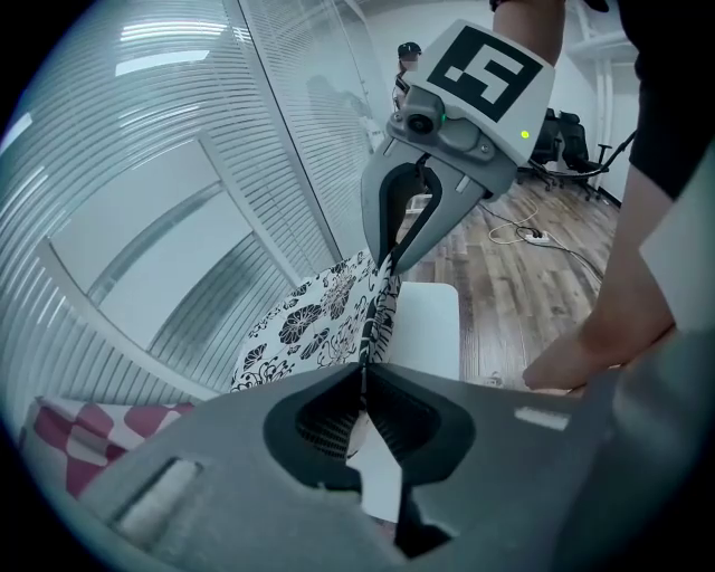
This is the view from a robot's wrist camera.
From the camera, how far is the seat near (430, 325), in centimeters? approximately 26.8 cm
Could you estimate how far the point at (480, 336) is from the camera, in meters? approximately 0.590 m
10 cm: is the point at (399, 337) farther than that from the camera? yep
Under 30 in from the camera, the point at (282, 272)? yep
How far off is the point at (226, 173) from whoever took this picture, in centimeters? approximately 26.1 cm
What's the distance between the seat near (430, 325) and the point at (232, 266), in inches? approximately 18.4 in
